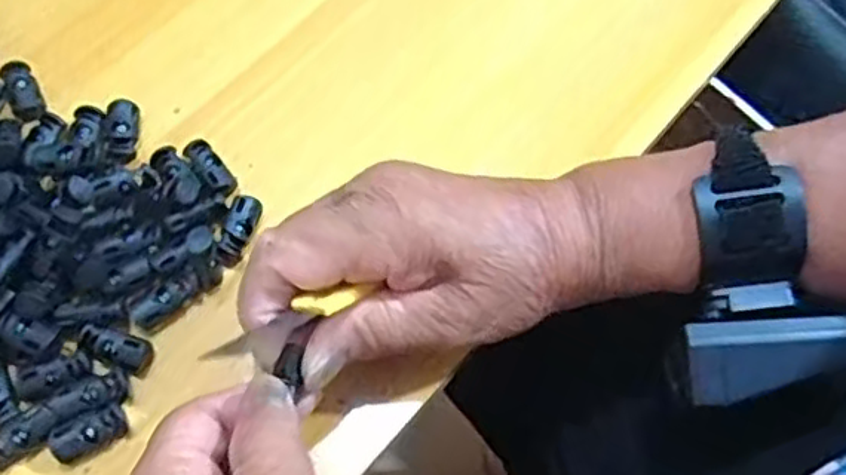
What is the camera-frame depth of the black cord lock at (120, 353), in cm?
32.8
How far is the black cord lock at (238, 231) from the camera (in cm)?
35.1
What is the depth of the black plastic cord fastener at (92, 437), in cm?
31.5
